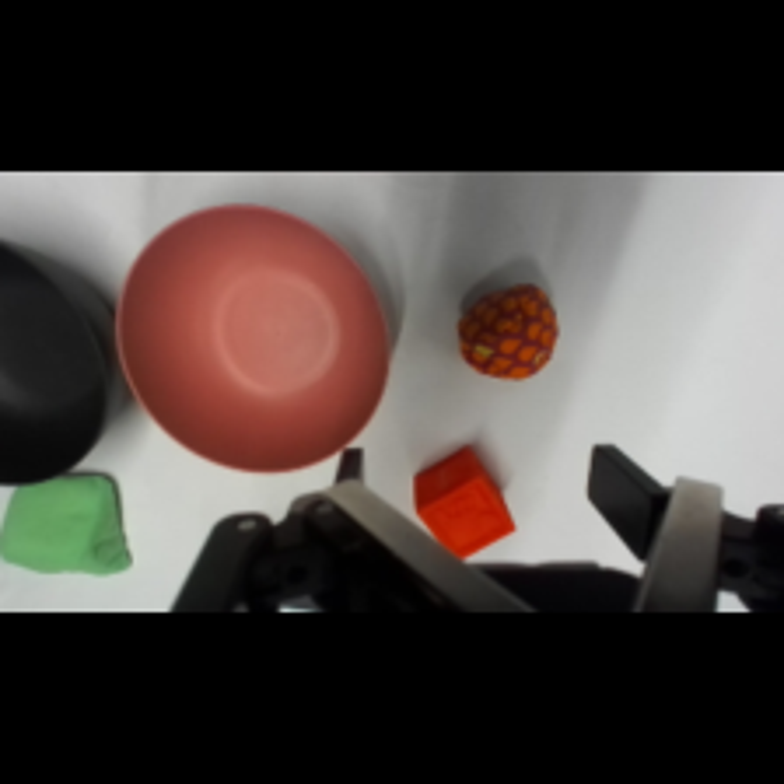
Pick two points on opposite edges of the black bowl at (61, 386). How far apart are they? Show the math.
Real span ~ 14.2 cm
Edge pixels: (61, 267), (61, 474)
Apparent span = 474 - 267 = 207 px
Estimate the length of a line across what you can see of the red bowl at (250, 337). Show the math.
Real span ~ 17.4 cm
Edge pixels: (253, 208), (253, 470)
Apparent span = 470 - 208 = 262 px
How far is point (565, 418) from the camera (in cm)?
33.9
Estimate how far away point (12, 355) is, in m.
0.330
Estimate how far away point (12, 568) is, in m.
0.395
